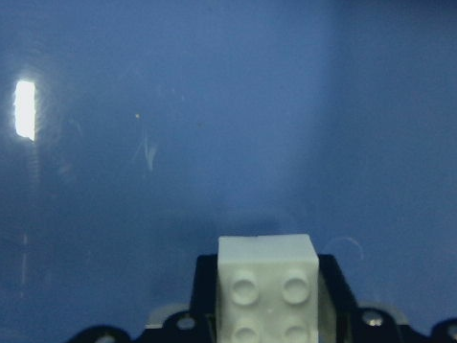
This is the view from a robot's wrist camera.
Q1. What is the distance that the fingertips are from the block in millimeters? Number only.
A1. 19

